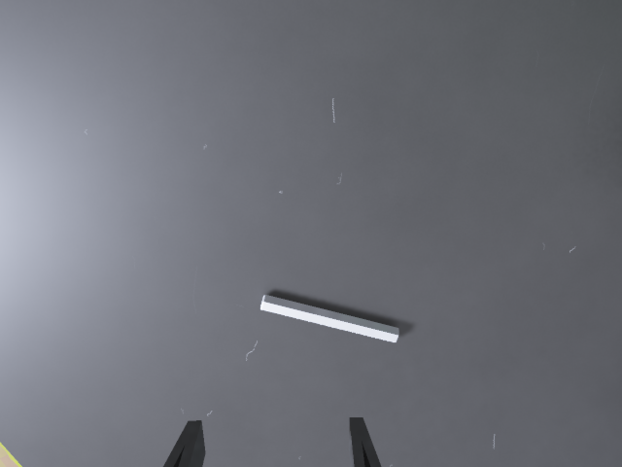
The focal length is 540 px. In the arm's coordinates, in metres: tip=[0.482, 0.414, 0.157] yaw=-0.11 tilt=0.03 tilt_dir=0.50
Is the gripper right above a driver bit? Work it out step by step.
Driver bit: at (329, 318)
Going straight down, the gripper lands at: (284, 252)
Offset right in the image ≈ 0.018 m
Offset up in the image ≈ -0.029 m
Image right, in the arm's axes = (cos(yaw), sin(yaw)) = (cos(-0.11), sin(-0.11)) = (0.994, -0.110)
Image up, in the arm's axes = (-sin(yaw), cos(yaw)) = (0.110, 0.994)
Move = offset right × image right + offset up × image up = 0.018 × (0.994, -0.110) + (-0.029) × (0.110, 0.994) = (0.015, -0.031) m
New position = tip + move = (0.482, 0.414) + (0.015, -0.031) = (0.497, 0.383) m
Length of the move = √(0.015² + (-0.031)²) = 0.034 m
Lined up (within 0.02 m)? 0.034 ≥ 0.02, so no
